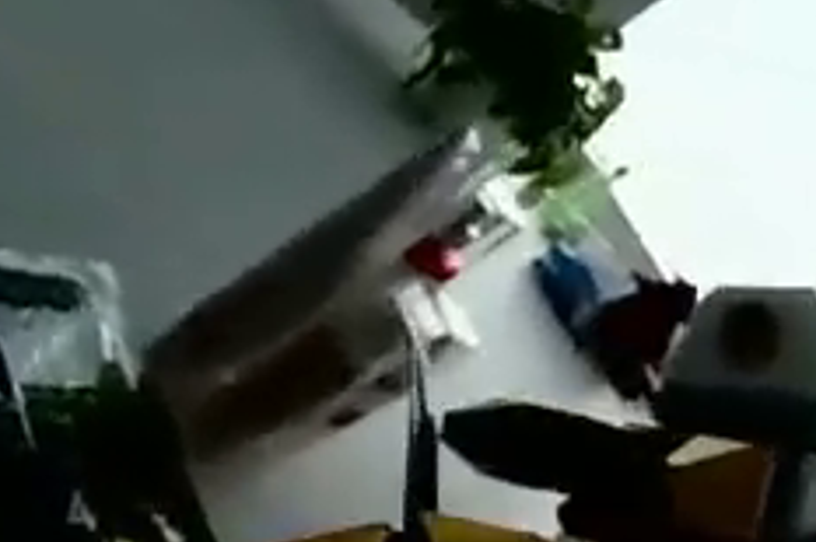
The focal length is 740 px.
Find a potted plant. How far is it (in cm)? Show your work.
Position in the image: (513, 57)
Opposite edges: (415, 71), (604, 71)
Size in the image = 604 - 415 = 189 px
Physical size ≈ 30.0 cm
Depth = focal length * physical size / size in the image = 740 * 30.0 / 189 = 117.5 cm
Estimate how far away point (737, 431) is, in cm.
25.4
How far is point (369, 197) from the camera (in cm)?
28.4
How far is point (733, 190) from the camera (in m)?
2.373
